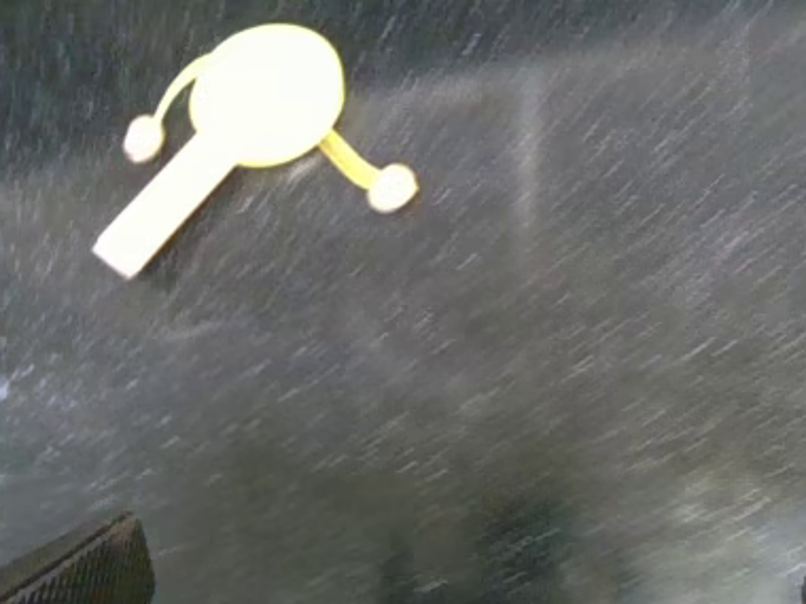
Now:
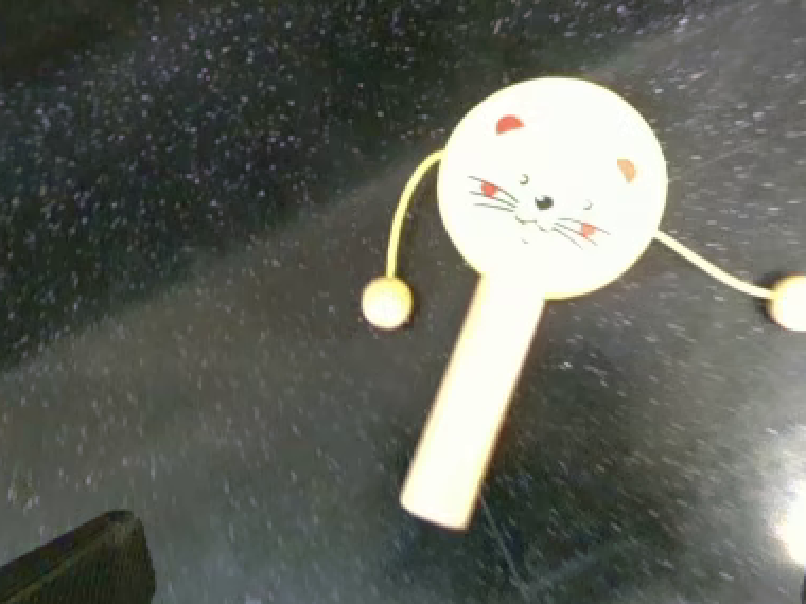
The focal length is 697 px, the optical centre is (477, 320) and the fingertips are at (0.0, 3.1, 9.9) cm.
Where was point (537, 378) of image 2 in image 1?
[220, 215]
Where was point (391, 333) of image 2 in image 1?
[138, 165]
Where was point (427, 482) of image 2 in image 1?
[115, 231]
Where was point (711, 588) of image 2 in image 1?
[289, 355]
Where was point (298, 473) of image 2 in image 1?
[50, 234]
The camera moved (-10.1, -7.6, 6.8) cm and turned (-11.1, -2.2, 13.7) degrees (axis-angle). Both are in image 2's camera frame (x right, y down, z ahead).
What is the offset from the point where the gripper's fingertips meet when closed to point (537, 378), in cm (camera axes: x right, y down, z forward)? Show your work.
Same point in image 1: (220, 215)
Lens distortion: small
With the camera's turn undone = (220, 215) rotated by (11.1, 2.2, -13.7) degrees = (206, 139)
Parallax in x = 206 - 537 = -331 px
Pixels from centre = 206 - 477 = -271 px
Depth = (focal length · move right - pixels from centre · move ahead) / parallax = (697 · (-10.1) - (-271) · 6.8) / (-331) = (-7039.7 - (-1842.8)) / (-331) = -5196.9 / (-331) = 15.7 cm
Right of the camera = (x - centre x) · depth / focal length = (537 - 477) · 15.7 / 697 = 1.4 cm
Down from the camera = (y - centre y) · depth / focal length = (378 - 320) · 15.7 / 697 = 1.3 cm
Offset = (right, down, depth) - fingertips = (1.4, 1.3, 15.7) - (0.0, 3.1, 9.9) = (1.4, -1.8, 5.8) cm
Would closing now pinch that exact spot? no
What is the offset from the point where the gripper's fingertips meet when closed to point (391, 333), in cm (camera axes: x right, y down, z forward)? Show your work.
Same point in image 1: (138, 165)
Lens distortion: small
With the camera's turn undone = (138, 165) rotated by (11.1, 2.2, -13.7) degrees = (110, 108)
Parallax in x = 110 - 391 = -281 px
Pixels from centre = 110 - 477 = -367 px
Depth = (focal length · move right - pixels from centre · move ahead) / parallax = (697 · (-10.1) - (-367) · 6.8) / (-281) = (-7039.7 - (-2495.6)) / (-281) = -4544.1 / (-281) = 16.2 cm
Right of the camera = (x - centre x) · depth / focal length = (391 - 477) · 16.2 / 697 = -2.0 cm
Down from the camera = (y - centre y) · depth / focal length = (333 - 320) · 16.2 / 697 = 0.3 cm
Offset = (right, down, depth) - fingertips = (-2.0, 0.3, 16.2) - (0.0, 3.1, 9.9) = (-2.0, -2.8, 6.3) cm
Would closing now pinch that exact spot? no
